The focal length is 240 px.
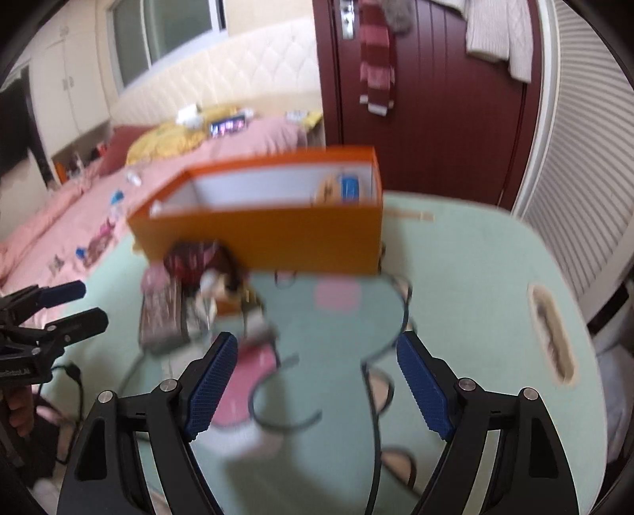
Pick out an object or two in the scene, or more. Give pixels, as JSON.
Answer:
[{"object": "black cable", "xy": [81, 395]}]

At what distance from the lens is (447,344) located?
143mm

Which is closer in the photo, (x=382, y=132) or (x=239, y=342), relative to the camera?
(x=239, y=342)

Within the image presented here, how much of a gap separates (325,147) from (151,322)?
93.5 centimetres

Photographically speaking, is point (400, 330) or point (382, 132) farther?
point (382, 132)

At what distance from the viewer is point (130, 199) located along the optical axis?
0.550 metres

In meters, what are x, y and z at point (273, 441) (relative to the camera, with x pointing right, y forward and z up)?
(-0.024, 0.110, -0.095)

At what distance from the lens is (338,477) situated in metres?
0.092

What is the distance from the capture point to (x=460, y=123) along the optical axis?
62.0 cm

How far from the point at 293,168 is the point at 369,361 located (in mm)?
215

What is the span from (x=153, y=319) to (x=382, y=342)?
0.167m

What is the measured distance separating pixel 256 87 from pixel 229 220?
0.981 metres

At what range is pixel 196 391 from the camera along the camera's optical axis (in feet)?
0.222

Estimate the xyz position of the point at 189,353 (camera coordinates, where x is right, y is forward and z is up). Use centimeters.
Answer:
(-8.5, 14.0, -5.6)

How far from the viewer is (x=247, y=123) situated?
808 millimetres

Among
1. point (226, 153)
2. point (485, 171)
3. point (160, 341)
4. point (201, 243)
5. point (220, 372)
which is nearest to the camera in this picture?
point (220, 372)

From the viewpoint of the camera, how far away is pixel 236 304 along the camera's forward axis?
154 mm

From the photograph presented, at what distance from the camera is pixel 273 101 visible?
82.2 centimetres
